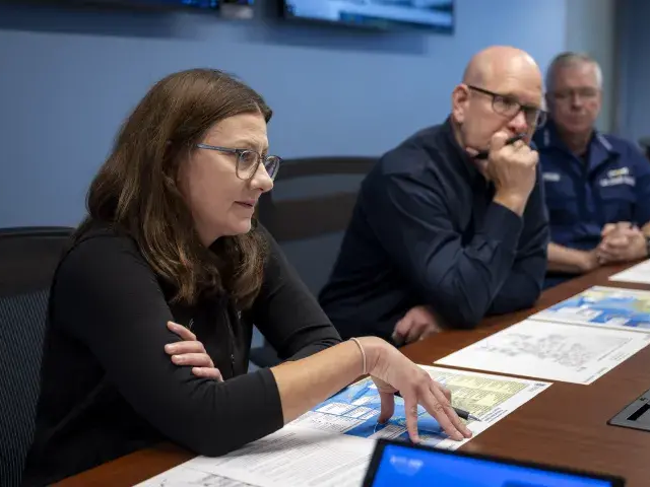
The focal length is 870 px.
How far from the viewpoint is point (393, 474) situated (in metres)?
0.88

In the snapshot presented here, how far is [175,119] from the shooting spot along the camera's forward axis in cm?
135

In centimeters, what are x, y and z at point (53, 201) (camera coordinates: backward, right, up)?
(-221, -69, 11)

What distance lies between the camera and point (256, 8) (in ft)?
9.00

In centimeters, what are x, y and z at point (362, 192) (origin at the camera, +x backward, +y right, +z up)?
(-215, 9, 13)

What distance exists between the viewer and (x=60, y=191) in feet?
7.30

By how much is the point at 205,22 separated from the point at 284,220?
0.78 m

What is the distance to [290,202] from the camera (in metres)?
2.12

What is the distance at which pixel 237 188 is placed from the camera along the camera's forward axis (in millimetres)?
1361

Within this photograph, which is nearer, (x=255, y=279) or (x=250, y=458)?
(x=250, y=458)

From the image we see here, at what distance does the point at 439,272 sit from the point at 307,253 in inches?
17.1

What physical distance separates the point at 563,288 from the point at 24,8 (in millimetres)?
1485

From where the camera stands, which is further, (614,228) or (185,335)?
(614,228)

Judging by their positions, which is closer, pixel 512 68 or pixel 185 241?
pixel 185 241

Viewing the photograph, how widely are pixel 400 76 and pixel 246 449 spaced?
252cm

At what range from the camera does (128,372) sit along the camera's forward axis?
1.20 meters

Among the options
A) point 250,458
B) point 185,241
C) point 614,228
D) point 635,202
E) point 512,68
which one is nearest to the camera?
point 250,458

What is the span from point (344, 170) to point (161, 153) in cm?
104

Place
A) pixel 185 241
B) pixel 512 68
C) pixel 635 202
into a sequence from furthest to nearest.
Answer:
pixel 635 202, pixel 512 68, pixel 185 241

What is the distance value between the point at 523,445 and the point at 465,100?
1201 mm

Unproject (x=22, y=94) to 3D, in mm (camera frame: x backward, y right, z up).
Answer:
(-2097, -725, 357)

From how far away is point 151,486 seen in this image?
3.35 ft

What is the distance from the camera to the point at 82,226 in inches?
54.2
